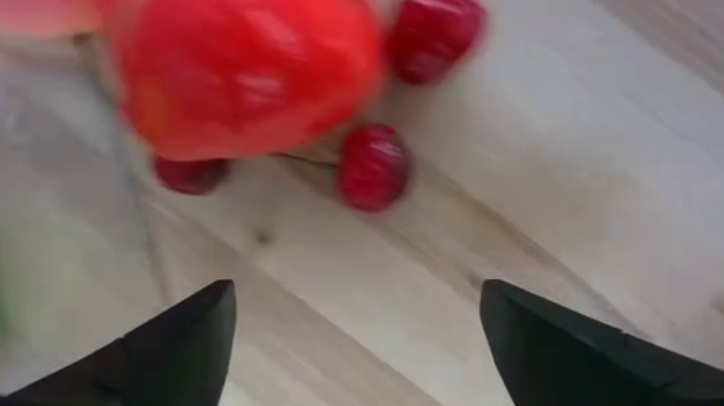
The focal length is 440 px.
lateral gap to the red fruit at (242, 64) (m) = 0.025 left
